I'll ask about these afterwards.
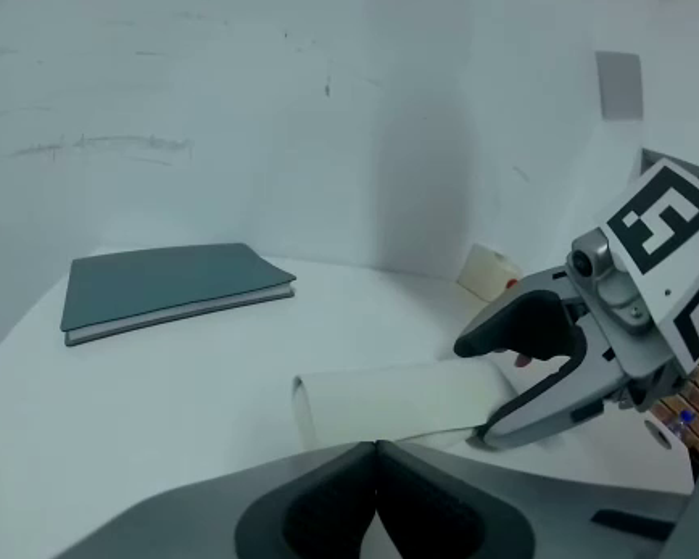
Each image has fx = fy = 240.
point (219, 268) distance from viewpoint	27.1 centimetres
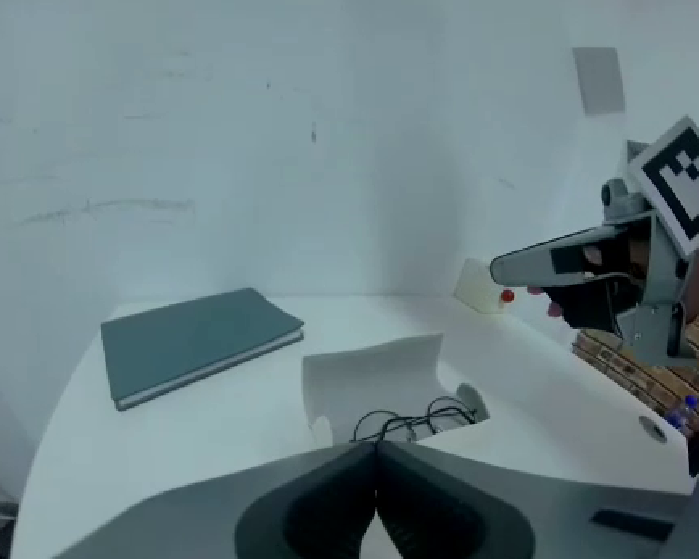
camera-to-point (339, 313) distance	40.1 centimetres
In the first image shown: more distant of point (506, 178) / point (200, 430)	Point (506, 178)
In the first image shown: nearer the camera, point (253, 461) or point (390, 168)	Point (253, 461)
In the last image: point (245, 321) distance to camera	30.4 centimetres
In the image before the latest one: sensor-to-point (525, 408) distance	10.5 centimetres
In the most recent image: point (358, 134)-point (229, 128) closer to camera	Point (229, 128)
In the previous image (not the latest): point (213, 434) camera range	11.1 centimetres
